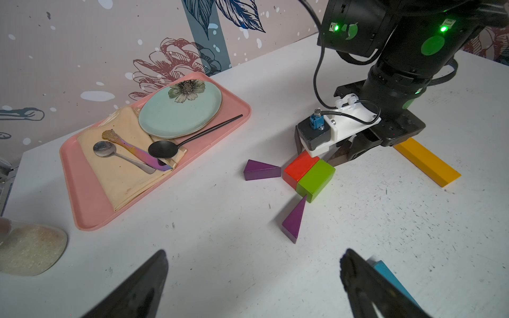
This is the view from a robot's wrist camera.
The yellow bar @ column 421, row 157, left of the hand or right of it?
right

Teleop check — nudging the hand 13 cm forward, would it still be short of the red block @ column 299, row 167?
yes

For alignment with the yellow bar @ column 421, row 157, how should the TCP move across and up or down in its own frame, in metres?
right: 0.282 m; down: 0.050 m

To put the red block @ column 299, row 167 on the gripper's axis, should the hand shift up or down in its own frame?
down

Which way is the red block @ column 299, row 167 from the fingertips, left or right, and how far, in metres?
right: 0.076 m

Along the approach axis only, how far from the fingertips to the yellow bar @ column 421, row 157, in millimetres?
~203 mm

